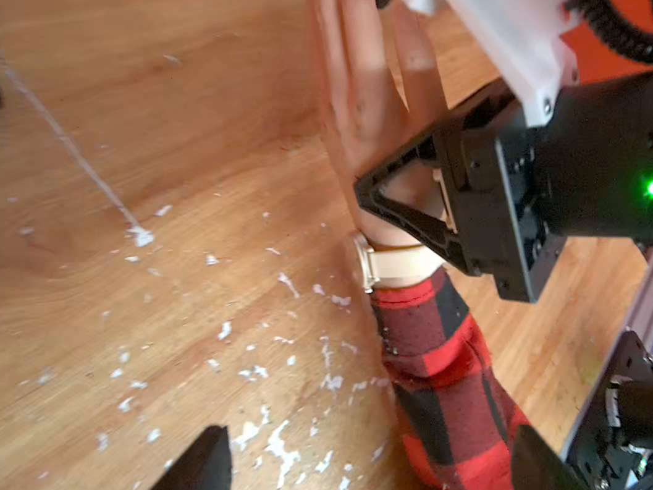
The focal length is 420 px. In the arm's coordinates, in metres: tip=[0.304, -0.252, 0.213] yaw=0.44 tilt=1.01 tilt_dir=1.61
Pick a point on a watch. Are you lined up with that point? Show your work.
Watch: at (387, 262)
Going straight down, the gripper lands at: (196, 423)
Offset right in the image ≈ 0.079 m
Offset up in the image ≈ 0.083 m
Image right, in the arm's axes = (cos(yaw), sin(yaw)) = (cos(0.44), sin(0.44)) = (0.905, 0.426)
Image up, in the arm's axes = (-sin(yaw), cos(yaw)) = (-0.426, 0.905)
Move = offset right × image right + offset up × image up = 0.079 × (0.905, 0.426) + 0.083 × (-0.426, 0.905) = (0.036, 0.109) m
New position = tip + move = (0.304, -0.252) + (0.036, 0.109) = (0.340, -0.143) m
Distance to move = √(0.036² + 0.109²) = 0.115 m
Lined up (within 0.02 m)? 0.115 ≥ 0.02, so no
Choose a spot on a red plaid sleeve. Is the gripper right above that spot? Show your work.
Red plaid sleeve: at (448, 397)
Going straight down, the gripper lands at: (196, 423)
Offset right in the image ≈ 0.133 m
Offset up in the image ≈ 0.013 m
Image right, in the arm's axes = (cos(yaw), sin(yaw)) = (cos(0.44), sin(0.44)) = (0.905, 0.426)
Image up, in the arm's axes = (-sin(yaw), cos(yaw)) = (-0.426, 0.905)
Move = offset right × image right + offset up × image up = 0.133 × (0.905, 0.426) + 0.013 × (-0.426, 0.905) = (0.115, 0.068) m
New position = tip + move = (0.304, -0.252) + (0.115, 0.068) = (0.419, -0.184) m
Distance to move = √(0.115² + 0.068²) = 0.134 m
Lined up (within 0.02 m)? 0.134 ≥ 0.02, so no
